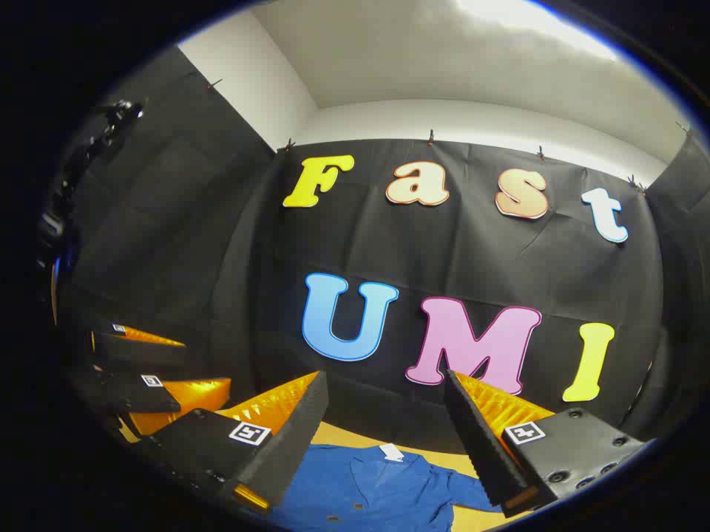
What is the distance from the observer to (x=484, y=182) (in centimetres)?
93.0

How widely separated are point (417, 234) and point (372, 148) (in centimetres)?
75.8

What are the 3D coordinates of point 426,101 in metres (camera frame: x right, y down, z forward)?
(0.654, -1.908, 1.772)

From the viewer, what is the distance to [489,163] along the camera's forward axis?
96.4 centimetres

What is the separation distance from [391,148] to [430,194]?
493mm

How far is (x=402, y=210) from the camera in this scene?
3.323 ft

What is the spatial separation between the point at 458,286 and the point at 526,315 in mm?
288

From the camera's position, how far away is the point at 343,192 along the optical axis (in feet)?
3.835

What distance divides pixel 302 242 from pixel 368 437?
1023 millimetres

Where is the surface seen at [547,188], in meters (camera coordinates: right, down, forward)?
(0.900, -0.434, 0.795)

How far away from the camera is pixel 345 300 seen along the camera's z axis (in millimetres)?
936

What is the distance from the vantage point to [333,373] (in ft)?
2.790

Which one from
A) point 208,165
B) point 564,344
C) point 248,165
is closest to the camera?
point 564,344

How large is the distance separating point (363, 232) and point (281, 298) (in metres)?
0.505

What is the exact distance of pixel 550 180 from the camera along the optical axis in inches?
31.67

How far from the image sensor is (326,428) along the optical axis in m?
0.757

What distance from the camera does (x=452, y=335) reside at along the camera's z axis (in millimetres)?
746

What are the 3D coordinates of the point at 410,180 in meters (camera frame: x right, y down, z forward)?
(0.263, -0.475, 1.065)

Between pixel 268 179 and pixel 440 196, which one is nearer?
pixel 440 196

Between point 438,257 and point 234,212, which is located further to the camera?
point 234,212

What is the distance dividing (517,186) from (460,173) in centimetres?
29.1

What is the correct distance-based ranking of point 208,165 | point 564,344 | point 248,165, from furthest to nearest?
point 248,165 > point 208,165 > point 564,344
